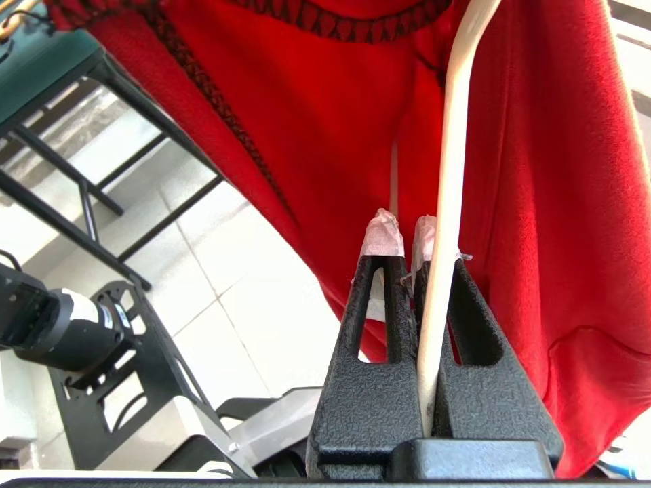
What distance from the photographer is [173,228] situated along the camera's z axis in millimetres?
1447

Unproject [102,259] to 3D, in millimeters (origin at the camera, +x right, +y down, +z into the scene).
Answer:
(-587, 41, 1232)

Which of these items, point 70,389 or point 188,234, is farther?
point 188,234

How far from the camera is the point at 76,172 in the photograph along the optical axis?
1.428 m

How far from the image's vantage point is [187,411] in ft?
1.634

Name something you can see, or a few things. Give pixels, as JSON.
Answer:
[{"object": "thin cream hanger", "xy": [448, 170]}, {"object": "red cloth", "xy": [543, 202]}]

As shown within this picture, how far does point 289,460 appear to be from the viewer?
665mm

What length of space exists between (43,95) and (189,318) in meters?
0.620

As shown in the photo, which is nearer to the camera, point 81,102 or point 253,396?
point 253,396

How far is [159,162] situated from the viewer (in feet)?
5.389

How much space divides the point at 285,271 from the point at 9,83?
0.674m

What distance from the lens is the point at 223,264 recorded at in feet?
4.193

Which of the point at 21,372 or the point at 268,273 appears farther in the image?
the point at 21,372

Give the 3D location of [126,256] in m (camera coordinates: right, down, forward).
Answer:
(-0.547, 0.035, 1.280)

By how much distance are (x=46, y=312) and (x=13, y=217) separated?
4.009ft

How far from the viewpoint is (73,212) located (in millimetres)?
1564

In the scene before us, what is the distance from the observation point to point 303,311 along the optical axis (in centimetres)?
108.4

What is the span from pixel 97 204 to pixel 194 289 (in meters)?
0.628
